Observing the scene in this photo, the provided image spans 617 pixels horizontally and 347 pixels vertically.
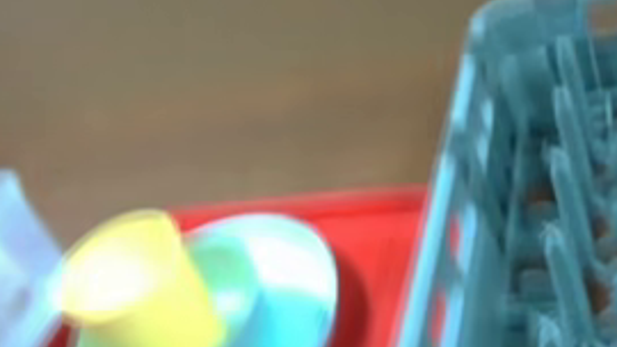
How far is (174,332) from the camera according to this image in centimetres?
43.5

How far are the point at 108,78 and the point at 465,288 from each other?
573mm

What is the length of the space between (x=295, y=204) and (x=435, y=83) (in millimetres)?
173

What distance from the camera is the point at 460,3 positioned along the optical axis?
63.3 centimetres

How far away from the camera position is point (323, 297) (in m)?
0.467

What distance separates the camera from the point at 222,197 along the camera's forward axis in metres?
0.636

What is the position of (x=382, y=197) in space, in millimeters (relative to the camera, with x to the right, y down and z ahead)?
(54, 17, 522)

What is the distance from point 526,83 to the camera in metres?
0.497

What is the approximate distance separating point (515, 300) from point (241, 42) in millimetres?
431

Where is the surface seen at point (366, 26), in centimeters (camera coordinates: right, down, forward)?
(5.5, -13.6, 68.1)

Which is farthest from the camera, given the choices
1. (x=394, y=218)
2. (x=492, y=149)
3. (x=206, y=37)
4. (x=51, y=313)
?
(x=206, y=37)

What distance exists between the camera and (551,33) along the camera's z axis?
1.561ft

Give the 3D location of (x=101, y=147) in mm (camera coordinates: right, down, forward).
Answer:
(-210, -28, 809)

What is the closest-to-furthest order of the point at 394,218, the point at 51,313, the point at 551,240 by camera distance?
the point at 551,240 → the point at 394,218 → the point at 51,313

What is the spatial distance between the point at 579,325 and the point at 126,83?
0.597 m

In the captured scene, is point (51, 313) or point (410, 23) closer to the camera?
point (51, 313)

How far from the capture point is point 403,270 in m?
0.471

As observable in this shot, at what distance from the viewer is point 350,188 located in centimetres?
56.8

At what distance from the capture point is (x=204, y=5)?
72.4 centimetres

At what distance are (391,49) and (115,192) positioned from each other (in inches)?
11.31

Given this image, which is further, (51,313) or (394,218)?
(51,313)

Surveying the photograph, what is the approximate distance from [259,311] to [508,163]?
0.180 metres

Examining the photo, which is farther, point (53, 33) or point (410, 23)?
point (53, 33)
